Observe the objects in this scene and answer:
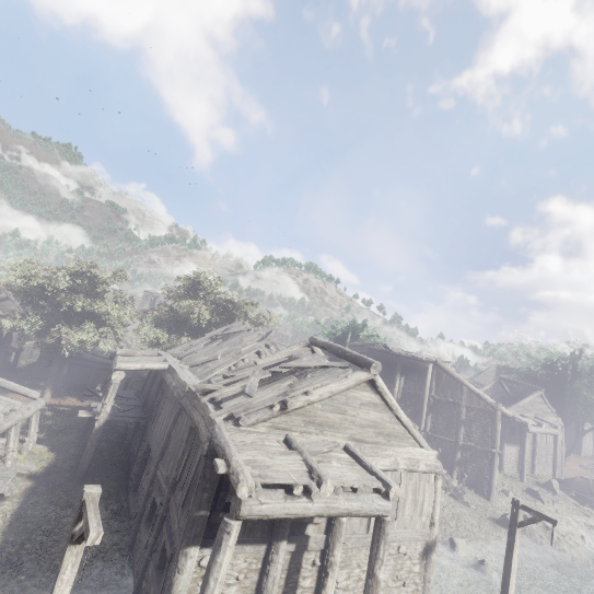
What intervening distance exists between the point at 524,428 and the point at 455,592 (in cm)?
2083

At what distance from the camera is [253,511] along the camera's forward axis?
24.2 feet

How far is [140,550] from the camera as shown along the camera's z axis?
11307mm

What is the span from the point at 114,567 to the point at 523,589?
61.7 ft

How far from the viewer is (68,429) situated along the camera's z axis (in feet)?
68.3

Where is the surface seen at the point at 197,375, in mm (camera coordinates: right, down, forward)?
(-4768, 3867, 16644)

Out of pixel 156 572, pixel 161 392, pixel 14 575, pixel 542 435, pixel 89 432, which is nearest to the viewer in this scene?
pixel 156 572

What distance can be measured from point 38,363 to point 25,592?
25391mm

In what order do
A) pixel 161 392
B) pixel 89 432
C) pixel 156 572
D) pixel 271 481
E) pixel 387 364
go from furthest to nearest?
pixel 387 364
pixel 89 432
pixel 161 392
pixel 156 572
pixel 271 481

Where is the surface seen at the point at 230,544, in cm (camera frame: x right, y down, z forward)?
(-139, 521, 711)

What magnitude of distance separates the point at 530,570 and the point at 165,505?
19928mm

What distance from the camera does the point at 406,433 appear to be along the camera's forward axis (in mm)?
12782

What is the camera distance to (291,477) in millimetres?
8347

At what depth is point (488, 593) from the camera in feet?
51.2

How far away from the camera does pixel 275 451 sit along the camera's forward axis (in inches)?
364

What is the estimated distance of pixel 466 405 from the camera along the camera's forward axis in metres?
26.9

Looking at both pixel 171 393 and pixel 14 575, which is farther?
pixel 171 393

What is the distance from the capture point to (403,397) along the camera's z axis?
95.4 ft

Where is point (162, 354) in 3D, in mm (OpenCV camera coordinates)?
(-7947, 3540, 20572)

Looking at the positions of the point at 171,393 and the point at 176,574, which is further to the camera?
the point at 171,393

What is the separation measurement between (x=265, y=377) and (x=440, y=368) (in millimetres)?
20921

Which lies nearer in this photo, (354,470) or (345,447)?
(354,470)

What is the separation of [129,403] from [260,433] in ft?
42.6
